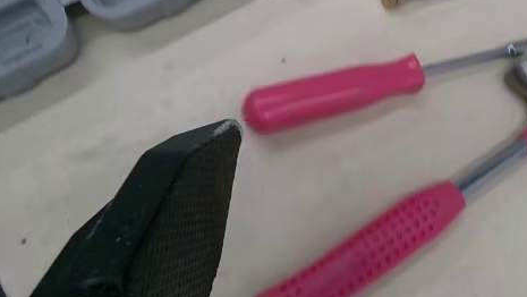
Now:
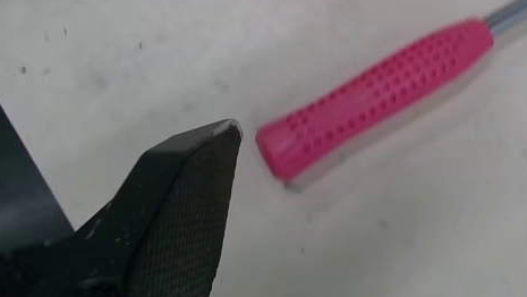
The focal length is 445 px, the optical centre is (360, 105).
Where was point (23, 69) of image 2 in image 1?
[23, 240]
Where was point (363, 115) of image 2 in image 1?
[351, 283]
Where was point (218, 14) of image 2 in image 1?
hidden
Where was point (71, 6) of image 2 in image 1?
[72, 173]
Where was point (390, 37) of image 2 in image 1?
[373, 197]
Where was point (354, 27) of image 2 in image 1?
[340, 189]
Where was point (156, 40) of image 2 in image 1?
hidden
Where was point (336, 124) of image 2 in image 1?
[326, 292]
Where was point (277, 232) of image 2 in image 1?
out of view
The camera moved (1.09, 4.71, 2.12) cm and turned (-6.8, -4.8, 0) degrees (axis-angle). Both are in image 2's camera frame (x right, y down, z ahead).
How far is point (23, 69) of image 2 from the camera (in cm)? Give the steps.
Same point in image 1: (23, 240)
Lens distortion: too large to triangulate
Depth ≈ 17.4 cm
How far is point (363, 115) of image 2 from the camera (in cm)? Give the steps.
Same point in image 1: (351, 283)
Lens distortion: small
Without the rotation = (351, 283) rotated by (6.8, 4.8, 0) degrees = (388, 224)
Shift in y = 224 - 115 = 109 px
Pixels from centre = 224 - 105 = 119 px
Depth = (focal length * move down - pixels from centre * move ahead) / shift = (445 * 4.71 - 119 * 2.12) / 109 = (2095.95 - 252.28) / 109 = 1843.67 / 109 = 16.9 cm
